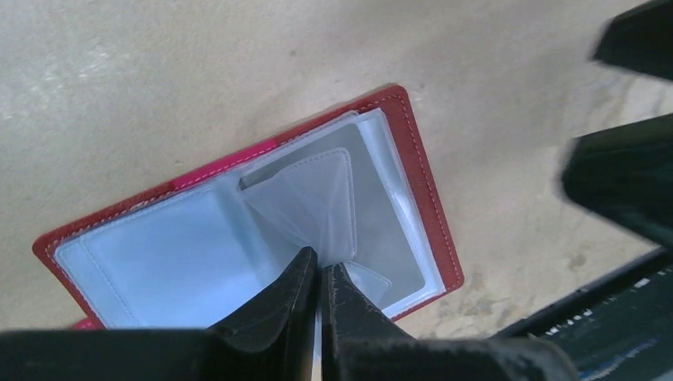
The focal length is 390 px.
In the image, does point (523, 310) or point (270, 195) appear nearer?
point (270, 195)

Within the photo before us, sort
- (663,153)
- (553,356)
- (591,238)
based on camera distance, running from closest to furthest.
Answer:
(553,356)
(663,153)
(591,238)

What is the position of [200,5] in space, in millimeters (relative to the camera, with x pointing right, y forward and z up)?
(-46, 132, 63)

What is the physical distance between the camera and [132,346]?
33 millimetres

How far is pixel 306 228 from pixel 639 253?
231 millimetres

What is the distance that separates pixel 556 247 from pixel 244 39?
205 mm

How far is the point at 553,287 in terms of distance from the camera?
24.0 centimetres

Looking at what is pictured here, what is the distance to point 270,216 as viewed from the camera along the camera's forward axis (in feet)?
0.531

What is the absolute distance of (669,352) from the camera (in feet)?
0.961

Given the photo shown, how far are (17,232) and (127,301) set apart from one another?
1.91 inches

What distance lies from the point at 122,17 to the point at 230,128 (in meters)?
0.050

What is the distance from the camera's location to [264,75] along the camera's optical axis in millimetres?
146

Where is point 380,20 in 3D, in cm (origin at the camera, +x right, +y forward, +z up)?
(1.7, 14.9, 6.6)

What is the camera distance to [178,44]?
5.32 inches

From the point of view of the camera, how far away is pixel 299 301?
0.307 ft

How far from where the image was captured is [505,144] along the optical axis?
0.613ft

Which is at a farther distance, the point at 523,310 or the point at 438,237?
the point at 523,310

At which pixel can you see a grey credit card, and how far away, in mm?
[394,231], 186 mm
